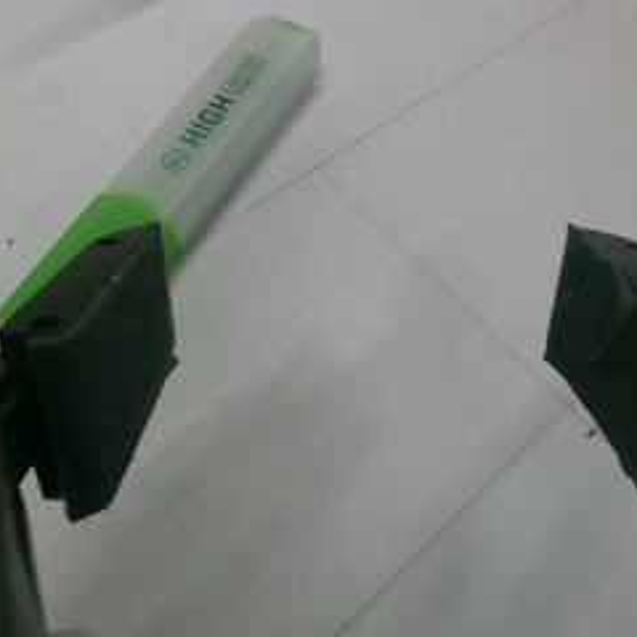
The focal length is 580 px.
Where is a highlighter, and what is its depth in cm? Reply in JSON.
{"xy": [200, 147], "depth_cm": 14.9}
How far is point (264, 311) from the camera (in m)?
0.14
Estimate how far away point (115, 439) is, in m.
0.09
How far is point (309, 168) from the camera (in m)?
0.16
